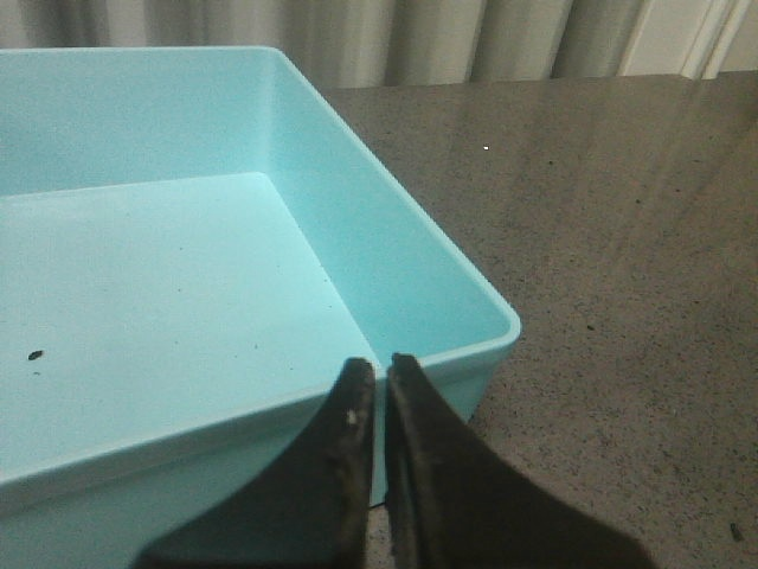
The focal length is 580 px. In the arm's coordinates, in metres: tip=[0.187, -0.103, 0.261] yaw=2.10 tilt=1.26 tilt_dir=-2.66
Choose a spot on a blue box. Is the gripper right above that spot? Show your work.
Blue box: pixel (209, 243)
Where the gripper would land: below the picture
Gap right in the picture ~ -0.085 m
Gap up in the picture ~ 0.237 m
Picture right, in the arm's axes = (cos(yaw), sin(yaw)) = (cos(2.10), sin(2.10)) = (-0.505, 0.863)
Picture up, in the arm's axes = (-sin(yaw), cos(yaw)) = (-0.863, -0.505)
Move = gap right * picture right + gap up * picture up = -0.085 * (-0.505, 0.863) + 0.237 * (-0.863, -0.505) = (-0.162, -0.193) m
New position = tip + move = (0.187, -0.103) + (-0.162, -0.193) = (0.025, -0.296) m
Distance to move = sqrt((-0.162)**2 + (-0.193)**2) = 0.252 m
Lined up (within 0.02 m)? 0.252 >= 0.02, so no
